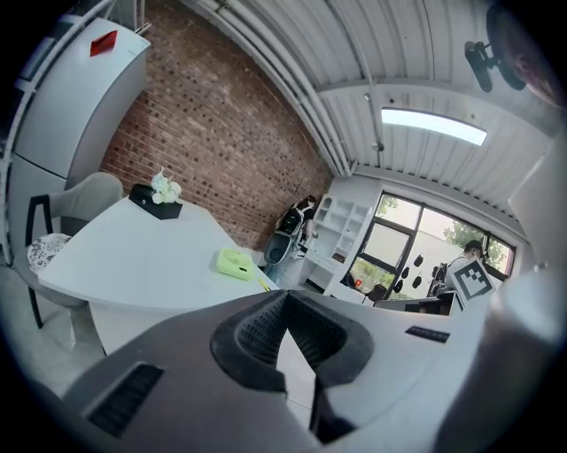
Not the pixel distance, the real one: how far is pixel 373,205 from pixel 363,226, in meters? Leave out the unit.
0.60
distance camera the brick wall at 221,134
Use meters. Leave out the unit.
1.15
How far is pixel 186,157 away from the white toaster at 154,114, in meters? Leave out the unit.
No white toaster visible
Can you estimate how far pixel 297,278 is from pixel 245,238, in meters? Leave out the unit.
1.21
